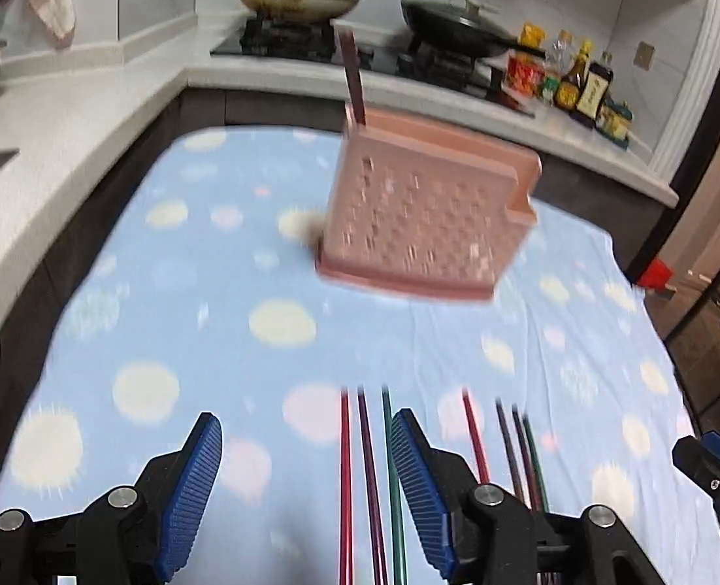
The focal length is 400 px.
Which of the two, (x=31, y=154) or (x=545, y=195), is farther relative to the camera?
(x=545, y=195)

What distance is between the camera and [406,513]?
232 millimetres

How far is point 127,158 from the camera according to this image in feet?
1.443

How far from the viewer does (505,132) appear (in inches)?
30.86

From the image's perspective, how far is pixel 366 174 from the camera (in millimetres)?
297

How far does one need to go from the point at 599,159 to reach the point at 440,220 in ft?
2.583

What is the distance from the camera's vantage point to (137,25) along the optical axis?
0.615 metres

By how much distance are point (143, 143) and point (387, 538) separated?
1.837 ft

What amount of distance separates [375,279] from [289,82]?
51.0 cm

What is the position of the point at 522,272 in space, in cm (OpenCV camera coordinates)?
(19.8, -2.5, 46.1)

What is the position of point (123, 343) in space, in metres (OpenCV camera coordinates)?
(-0.178, 0.038, 0.264)

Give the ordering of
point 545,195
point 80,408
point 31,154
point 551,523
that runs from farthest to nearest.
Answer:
point 545,195
point 31,154
point 80,408
point 551,523

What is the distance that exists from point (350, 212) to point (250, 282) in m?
0.105

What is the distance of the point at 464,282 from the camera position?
380mm

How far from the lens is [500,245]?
35.3 cm

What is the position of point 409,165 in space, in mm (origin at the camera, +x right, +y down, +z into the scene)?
(39, -95, 290)

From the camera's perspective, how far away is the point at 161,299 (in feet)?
0.992

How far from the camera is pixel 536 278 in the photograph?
0.463 meters

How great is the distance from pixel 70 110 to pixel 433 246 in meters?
0.521

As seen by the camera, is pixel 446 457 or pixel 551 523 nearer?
pixel 551 523

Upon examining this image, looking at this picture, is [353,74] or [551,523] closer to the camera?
[551,523]

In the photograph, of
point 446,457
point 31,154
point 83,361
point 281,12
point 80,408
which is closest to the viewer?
point 446,457
